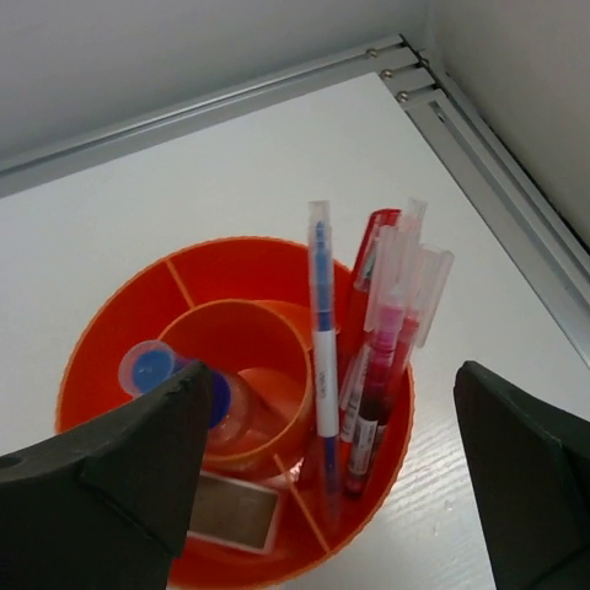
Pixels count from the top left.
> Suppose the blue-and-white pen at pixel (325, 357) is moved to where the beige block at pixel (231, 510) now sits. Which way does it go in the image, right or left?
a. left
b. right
a
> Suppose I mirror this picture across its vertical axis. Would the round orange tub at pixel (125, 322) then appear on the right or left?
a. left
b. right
b
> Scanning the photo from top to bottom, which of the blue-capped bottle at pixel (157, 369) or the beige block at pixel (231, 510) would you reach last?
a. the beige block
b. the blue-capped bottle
a
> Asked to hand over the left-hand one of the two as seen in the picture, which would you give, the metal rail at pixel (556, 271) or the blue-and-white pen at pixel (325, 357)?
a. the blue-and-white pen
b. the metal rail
a
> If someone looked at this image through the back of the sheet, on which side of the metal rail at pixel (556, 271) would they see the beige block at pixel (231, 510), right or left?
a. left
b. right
b
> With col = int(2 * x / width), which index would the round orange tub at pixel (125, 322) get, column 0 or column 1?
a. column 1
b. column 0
b
